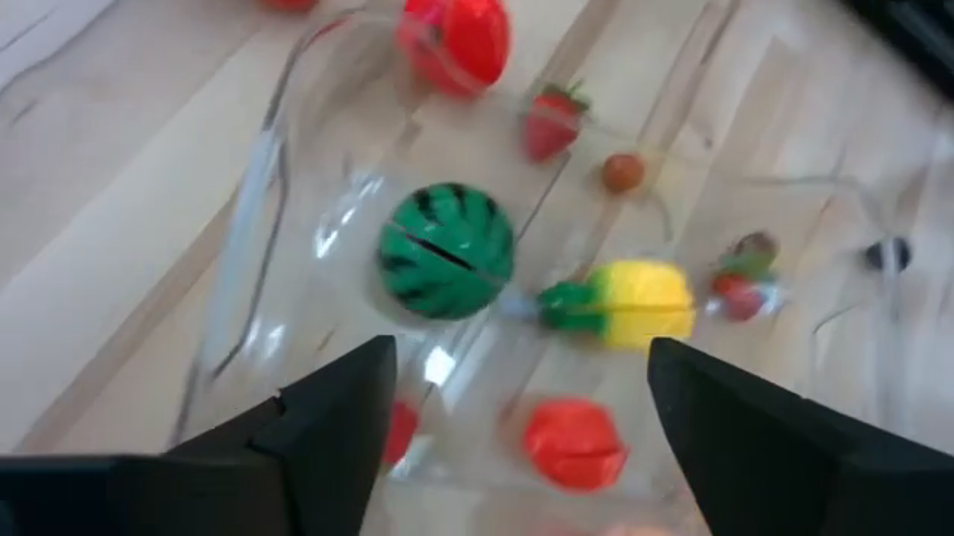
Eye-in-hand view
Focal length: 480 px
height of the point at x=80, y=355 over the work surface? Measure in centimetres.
0 cm.
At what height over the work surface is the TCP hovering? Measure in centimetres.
14 cm.
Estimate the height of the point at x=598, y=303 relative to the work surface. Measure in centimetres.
3 cm.
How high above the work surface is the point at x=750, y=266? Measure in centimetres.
2 cm.
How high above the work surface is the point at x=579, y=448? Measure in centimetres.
4 cm.
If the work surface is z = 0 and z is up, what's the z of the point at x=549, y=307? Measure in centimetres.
2 cm.
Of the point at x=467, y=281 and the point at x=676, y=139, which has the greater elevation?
The point at x=467, y=281.
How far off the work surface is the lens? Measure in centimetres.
25 cm.
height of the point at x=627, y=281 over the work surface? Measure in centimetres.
4 cm.
